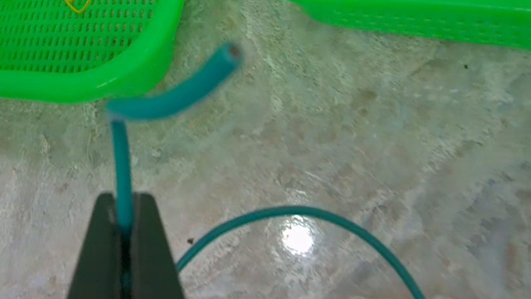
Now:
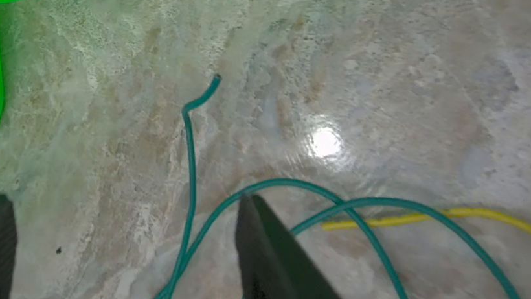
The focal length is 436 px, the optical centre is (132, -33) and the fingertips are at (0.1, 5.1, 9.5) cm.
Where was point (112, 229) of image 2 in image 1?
[261, 256]
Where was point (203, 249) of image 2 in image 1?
out of view
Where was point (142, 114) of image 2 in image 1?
[329, 165]
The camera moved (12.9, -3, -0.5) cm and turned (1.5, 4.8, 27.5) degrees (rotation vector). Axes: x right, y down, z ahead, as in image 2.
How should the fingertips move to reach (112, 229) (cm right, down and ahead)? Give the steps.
Same point in image 1: (261, 256)
Lens distortion: small
Corrected for the turn = (261, 256) rotated by (-1.5, -4.8, -27.5) degrees = (343, 180)
Parallax in x = 343 - 112 = 231 px
Pixels from centre = 343 - 132 = 211 px
Depth = (focal length * move right - pixels from centre * move ahead) / parallax = (436 * 12.9 - 211 * (-0.5)) / 231 = (5624.4 - (-105.5)) / 231 = 5729.9 / 231 = 24.8 cm
Right of the camera ~ -1.1 cm
Down from the camera ~ 13.9 cm
From the fingertips = (right, down, depth) - fingertips = (-1.1, 13.9, 24.8) - (0.1, 5.1, 9.5) = (-1.2, 8.8, 15.3) cm
Between the fingers? no
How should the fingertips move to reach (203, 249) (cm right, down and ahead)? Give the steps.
Same point in image 1: out of view, so can't triangulate
Estimated depth ~ 22.6 cm
Right of the camera ~ 3.7 cm
Down from the camera ~ 13.6 cm
From the fingertips = (right, down, depth) - fingertips = (3.7, 13.6, 22.6) - (0.1, 5.1, 9.5) = (3.6, 8.5, 13.1) cm
Between the fingers? no
